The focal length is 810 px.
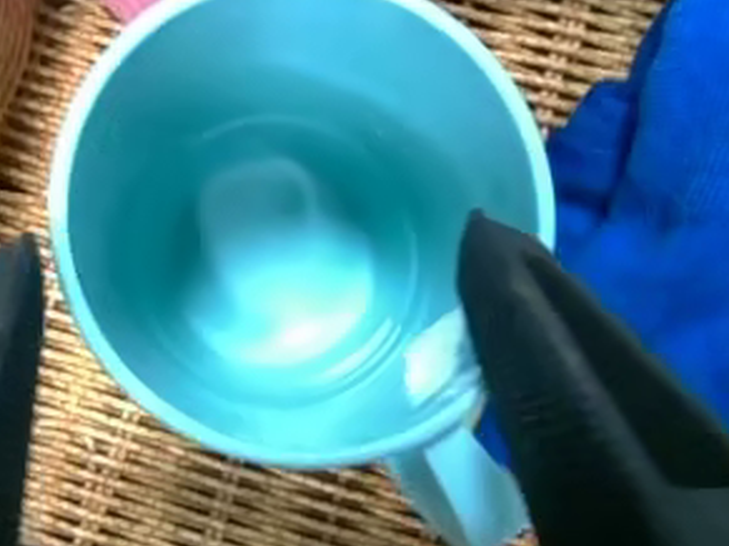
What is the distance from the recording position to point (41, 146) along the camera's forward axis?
218mm

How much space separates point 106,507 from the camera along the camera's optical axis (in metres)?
0.215

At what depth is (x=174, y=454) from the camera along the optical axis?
0.722 feet

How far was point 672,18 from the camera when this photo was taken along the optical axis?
185mm

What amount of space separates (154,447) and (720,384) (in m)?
0.136

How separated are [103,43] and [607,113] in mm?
134

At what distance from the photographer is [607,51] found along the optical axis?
249 mm

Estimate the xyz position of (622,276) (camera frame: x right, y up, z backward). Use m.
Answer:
(0.054, -0.001, -0.190)

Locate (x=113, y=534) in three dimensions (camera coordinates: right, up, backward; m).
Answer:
(-0.069, -0.073, -0.215)

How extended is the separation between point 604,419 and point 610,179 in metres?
0.116

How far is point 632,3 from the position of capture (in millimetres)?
250

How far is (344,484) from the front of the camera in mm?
227

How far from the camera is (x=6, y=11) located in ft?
0.637
